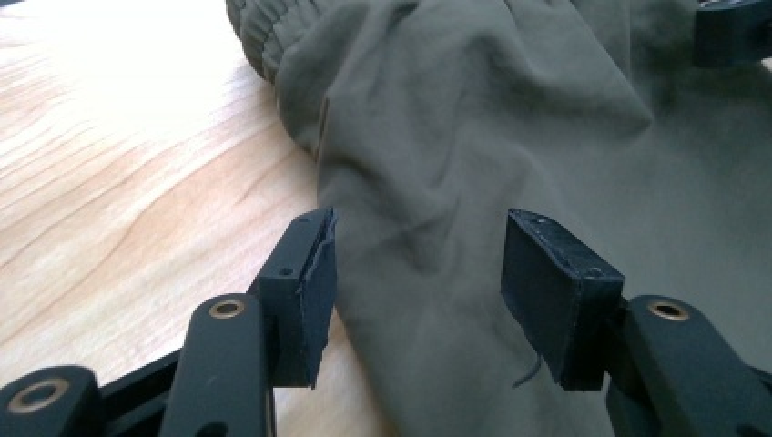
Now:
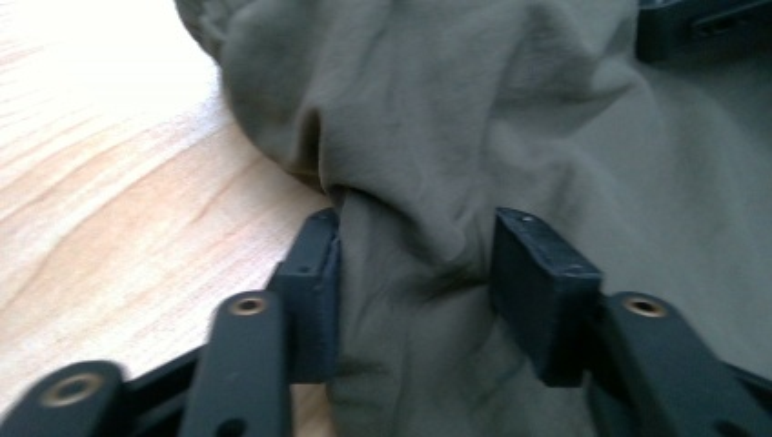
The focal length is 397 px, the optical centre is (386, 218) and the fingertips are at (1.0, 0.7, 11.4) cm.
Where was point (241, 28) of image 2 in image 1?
[290, 60]
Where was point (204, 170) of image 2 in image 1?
[246, 163]
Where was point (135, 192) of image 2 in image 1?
[194, 179]
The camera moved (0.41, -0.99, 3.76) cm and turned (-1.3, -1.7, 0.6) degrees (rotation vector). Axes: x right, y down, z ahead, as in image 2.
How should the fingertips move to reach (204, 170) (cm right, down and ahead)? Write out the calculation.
Same point in image 1: (246, 163)
Lens distortion: small
Corrected for the turn = (246, 163) rotated by (1.3, 1.7, -0.6) degrees = (258, 156)
Disparity in x = 258 - 204 = 54 px
Pixels from centre = 258 - 386 = -128 px
Depth = (focal length * move right - pixels from centre * move ahead) / disparity = (397 * 0.41 - (-128) * 3.76) / 54 = (162.77 - (-481.28)) / 54 = 644.05 / 54 = 11.9 cm
Right of the camera = (x - centre x) * depth / focal length = (204 - 386) * 11.9 / 397 = -5.5 cm
Down from the camera = (y - centre y) * depth / focal length = (170 - 218) * 11.9 / 397 = -1.4 cm
Offset = (right, down, depth) - fingertips = (-5.5, -1.4, 11.9) - (1.0, 0.7, 11.4) = (-6.5, -2.1, 0.5) cm
If I closed now, would that point be between the fingertips? no
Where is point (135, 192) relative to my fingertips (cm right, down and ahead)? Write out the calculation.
Same point in image 1: (194, 179)
Lens distortion: small
Corrected for the turn = (194, 179) rotated by (1.3, 1.7, -0.6) degrees = (207, 172)
Disparity in x = 207 - 135 = 72 px
Pixels from centre = 207 - 386 = -179 px
Depth = (focal length * move right - pixels from centre * move ahead) / disparity = (397 * 0.41 - (-179) * 3.76) / 72 = (162.77 - (-673.04)) / 72 = 835.81 / 72 = 11.6 cm
Right of the camera = (x - centre x) * depth / focal length = (135 - 386) * 11.6 / 397 = -7.3 cm
Down from the camera = (y - centre y) * depth / focal length = (192 - 218) * 11.6 / 397 = -0.8 cm
Offset = (right, down, depth) - fingertips = (-7.3, -0.8, 11.6) - (1.0, 0.7, 11.4) = (-8.3, -1.5, 0.2) cm
If I closed now, would that point be between the fingertips? no
